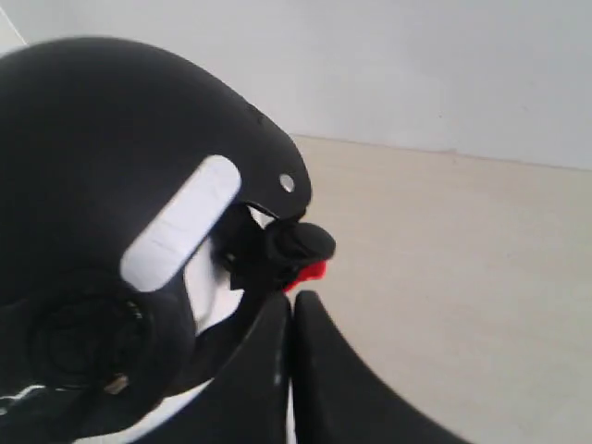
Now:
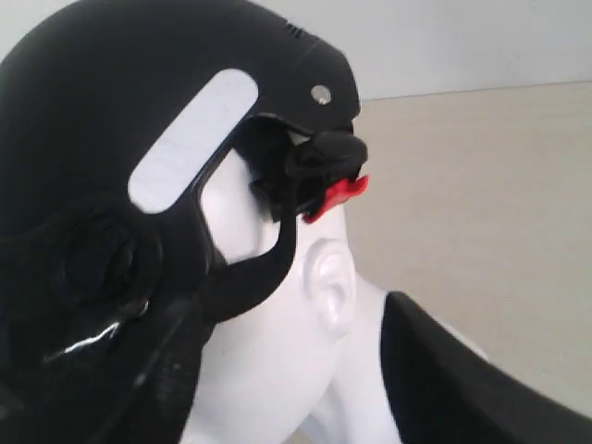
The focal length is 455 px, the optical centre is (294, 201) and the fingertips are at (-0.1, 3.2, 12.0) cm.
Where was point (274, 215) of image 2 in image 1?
[234, 283]
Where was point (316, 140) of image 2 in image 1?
[297, 233]
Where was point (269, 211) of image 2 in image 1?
[227, 278]
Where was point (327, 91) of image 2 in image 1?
[291, 179]
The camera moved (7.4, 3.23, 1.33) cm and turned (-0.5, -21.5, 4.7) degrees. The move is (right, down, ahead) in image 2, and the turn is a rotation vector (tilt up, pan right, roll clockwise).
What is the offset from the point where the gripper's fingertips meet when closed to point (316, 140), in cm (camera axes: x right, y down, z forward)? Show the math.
Same point in image 1: (297, 233)
Lens distortion: small
Without the rotation = (297, 233) rotated by (0.5, 21.5, -4.7) degrees = (479, 223)
Shift in x = 479 - 316 = 163 px
Pixels from centre = 479 - 294 = 185 px
Depth = (focal length · move right - pixels from centre · move ahead) / shift = (455 · 7.4 - 185 · 1.33) / 163 = (3367 - 246.05) / 163 = 3120.95 / 163 = 19.1 cm
Right of the camera = (x - centre x) · depth / focal length = (316 - 294) · 19.1 / 455 = 0.9 cm
Down from the camera = (y - centre y) · depth / focal length = (140 - 201) · 19.1 / 455 = -2.6 cm
Offset = (right, down, depth) - fingertips = (0.9, -2.6, 19.1) - (-0.1, 3.2, 12.0) = (1.0, -5.8, 7.1) cm
Between the fingers? no
